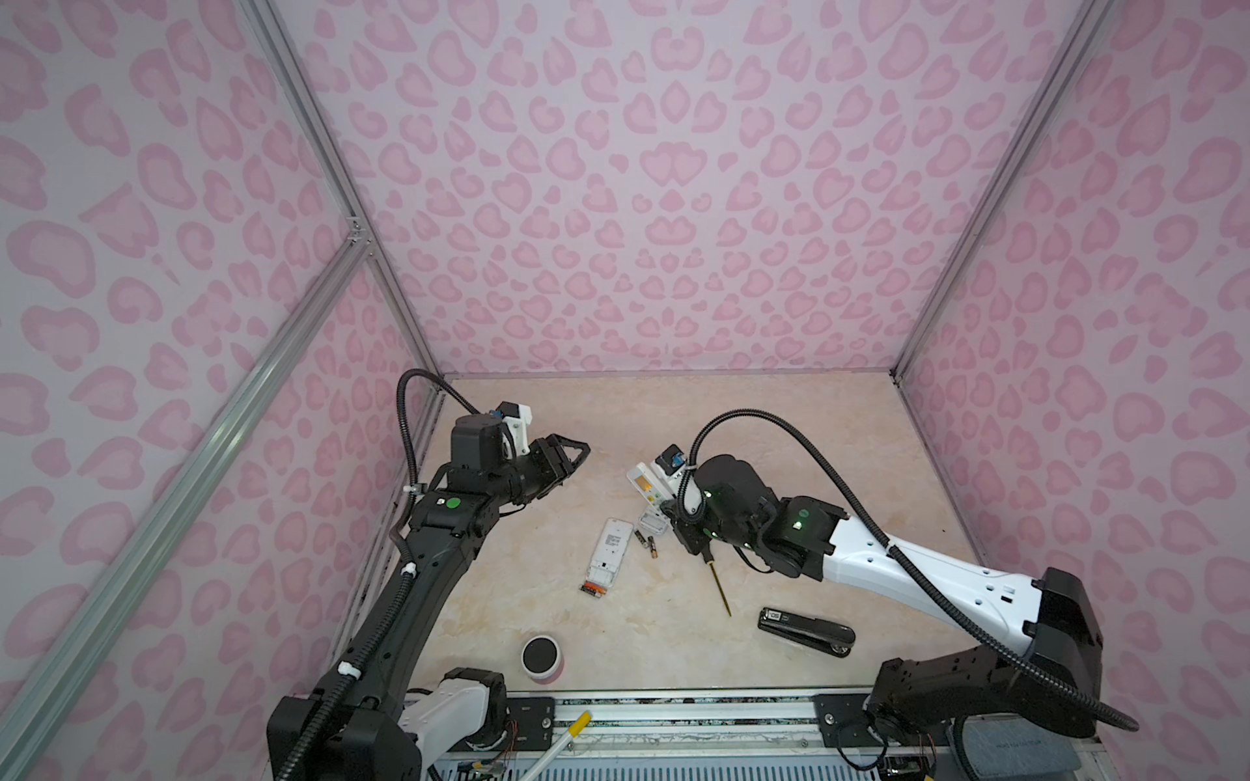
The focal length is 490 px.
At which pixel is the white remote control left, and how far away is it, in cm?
(613, 541), 92.7 cm
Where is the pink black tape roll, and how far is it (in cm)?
(541, 658), 76.6 cm
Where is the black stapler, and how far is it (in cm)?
(835, 639), 79.4 cm
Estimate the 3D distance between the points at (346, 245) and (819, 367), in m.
1.09
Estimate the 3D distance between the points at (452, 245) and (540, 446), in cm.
54.9
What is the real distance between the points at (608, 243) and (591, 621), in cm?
72.9
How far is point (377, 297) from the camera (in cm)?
102.1
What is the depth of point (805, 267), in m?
1.05
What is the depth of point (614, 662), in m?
0.81
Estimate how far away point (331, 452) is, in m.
0.88
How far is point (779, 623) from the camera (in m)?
0.81
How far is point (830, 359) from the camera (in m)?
1.25
